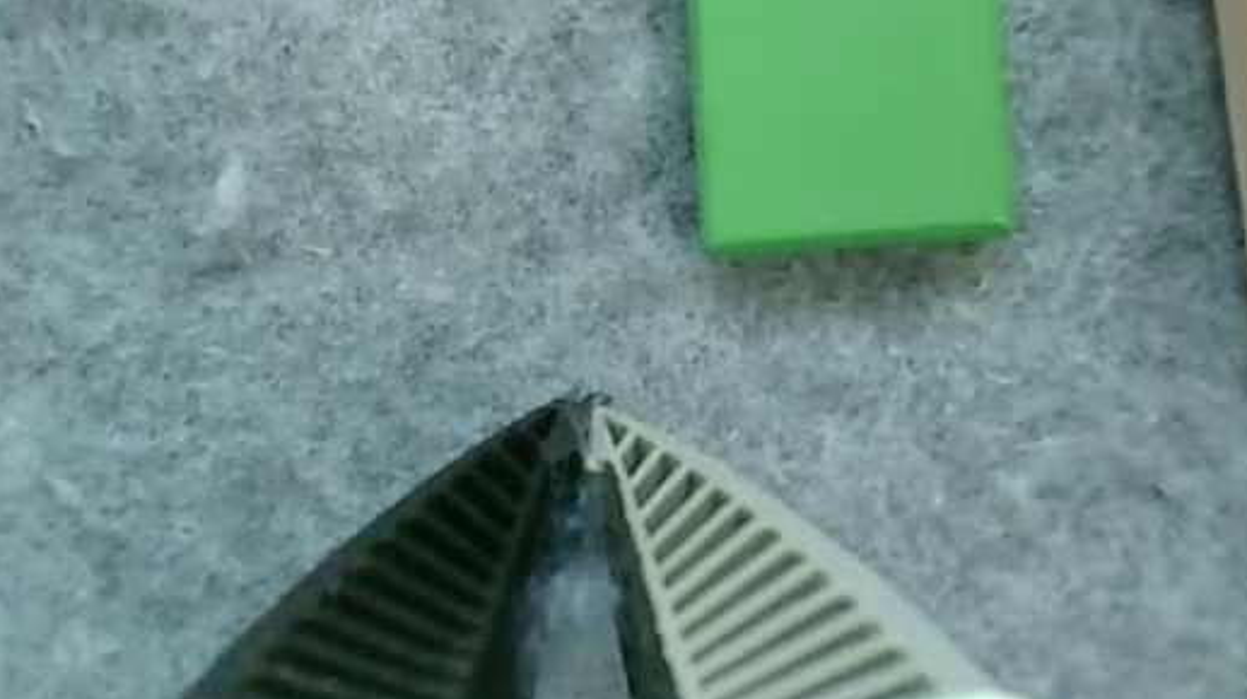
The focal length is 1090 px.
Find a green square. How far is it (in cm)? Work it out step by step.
Location: (852, 128)
Opposite edges: (695, 104), (1001, 84)
Size in pixels = sqrt((1001 - 695)**2 + (104 - 84)**2) = 307 px
Actual size ~ 3.4 cm
Depth = focal length * actual size / size in pixels = 1090 * 3.4 / 307 = 12.1 cm
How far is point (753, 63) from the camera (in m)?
0.123
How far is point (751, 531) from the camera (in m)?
0.100
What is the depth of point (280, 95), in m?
0.139
